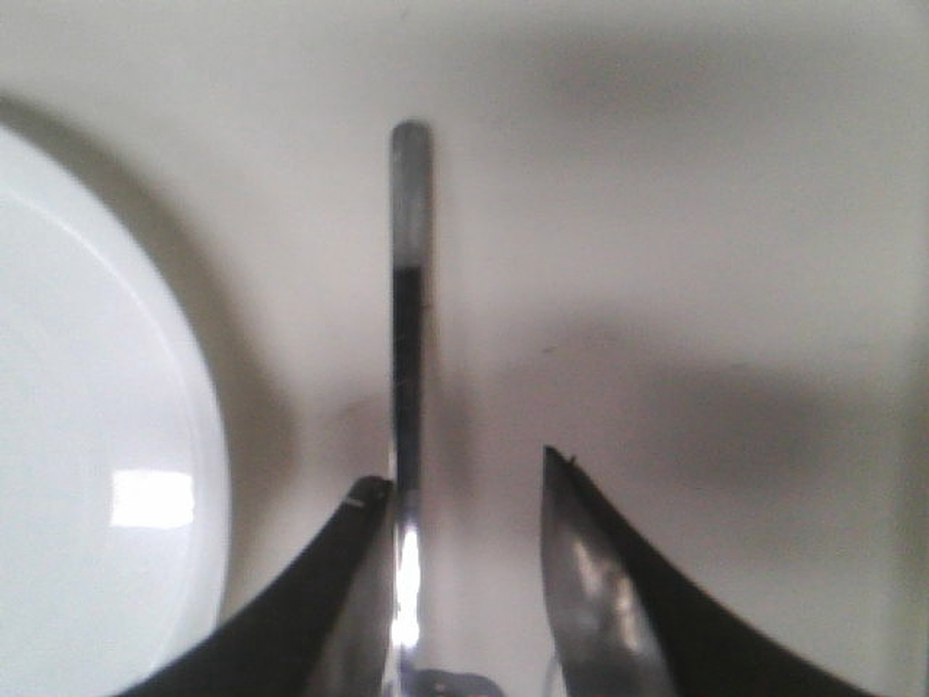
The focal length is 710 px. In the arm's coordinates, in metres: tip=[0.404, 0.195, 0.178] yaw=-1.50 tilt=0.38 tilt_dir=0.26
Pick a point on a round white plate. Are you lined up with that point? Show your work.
Round white plate: pixel (113, 478)
Going straight down, the gripper lands at: (494, 467)
Gap right in the image ~ -0.088 m
Gap up in the image ~ 0.000 m
Image right, in the arm's axes = (cos(yaw), sin(yaw)) = (cos(-1.50), sin(-1.50)) = (0.071, -0.997)
Image up, in the arm's axes = (-sin(yaw), cos(yaw)) = (0.997, 0.071)
Move = gap right * image right + gap up * image up = -0.088 * (0.071, -0.997) + 0.000 * (0.997, 0.071) = (-0.006, 0.088) m
Goal = tip + move = (0.404, 0.195) + (-0.006, 0.088) = (0.398, 0.283) m
Length of the move = sqrt((-0.006)**2 + 0.088**2) = 0.088 m
Lined up (within 0.02 m)? 0.088 >= 0.02, so no
